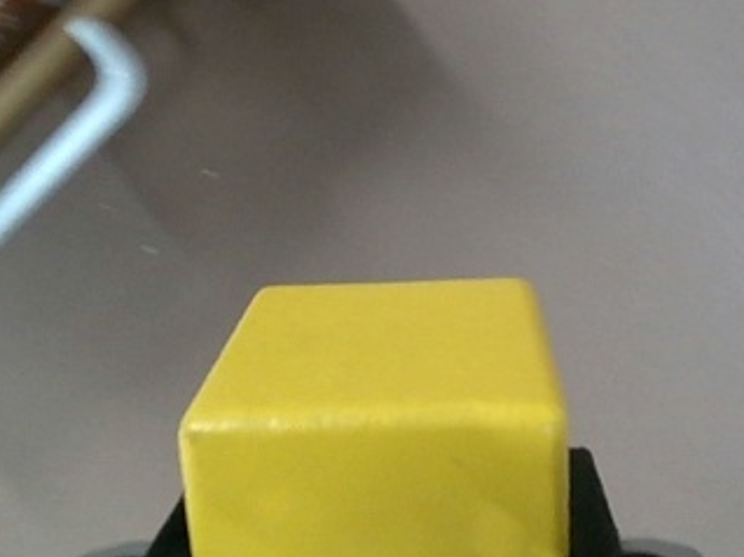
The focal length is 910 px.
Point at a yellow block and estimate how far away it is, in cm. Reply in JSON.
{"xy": [373, 438], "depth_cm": 11.9}
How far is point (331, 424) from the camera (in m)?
0.119
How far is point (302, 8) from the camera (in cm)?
45.9
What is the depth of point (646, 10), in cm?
43.4
